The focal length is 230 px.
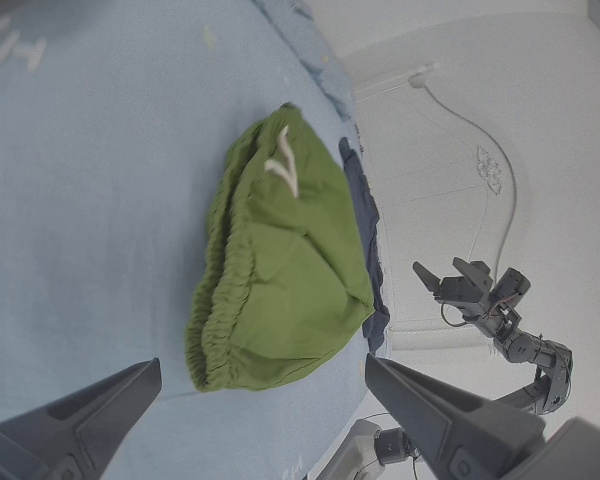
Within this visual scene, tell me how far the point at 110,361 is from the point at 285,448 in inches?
8.67

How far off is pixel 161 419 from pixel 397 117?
1357mm

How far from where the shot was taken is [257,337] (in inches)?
5.99

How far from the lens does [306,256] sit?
213 mm

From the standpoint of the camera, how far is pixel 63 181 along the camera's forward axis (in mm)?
77

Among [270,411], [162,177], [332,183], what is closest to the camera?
[162,177]

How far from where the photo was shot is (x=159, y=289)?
12.1 centimetres

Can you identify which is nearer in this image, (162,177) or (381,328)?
(162,177)

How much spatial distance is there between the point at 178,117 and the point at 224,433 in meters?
0.261

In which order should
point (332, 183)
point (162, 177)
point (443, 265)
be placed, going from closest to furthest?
1. point (162, 177)
2. point (332, 183)
3. point (443, 265)

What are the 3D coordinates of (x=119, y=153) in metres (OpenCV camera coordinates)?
(-0.111, -0.057, 0.109)

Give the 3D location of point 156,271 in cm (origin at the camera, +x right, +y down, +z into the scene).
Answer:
(-8.9, 1.9, 12.2)

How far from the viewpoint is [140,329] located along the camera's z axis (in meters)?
0.103

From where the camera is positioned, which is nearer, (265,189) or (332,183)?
(265,189)

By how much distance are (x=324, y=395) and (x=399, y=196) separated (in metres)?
0.897

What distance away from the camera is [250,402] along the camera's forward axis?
16.6 centimetres

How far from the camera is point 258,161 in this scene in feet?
0.504

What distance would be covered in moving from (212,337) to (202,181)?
4.89 inches

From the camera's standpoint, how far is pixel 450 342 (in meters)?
0.747

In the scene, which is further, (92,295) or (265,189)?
(265,189)

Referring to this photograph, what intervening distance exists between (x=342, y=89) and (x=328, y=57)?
0.129 m

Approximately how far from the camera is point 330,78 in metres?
0.659

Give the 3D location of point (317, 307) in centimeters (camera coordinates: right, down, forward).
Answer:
(2.3, 8.2, 27.0)
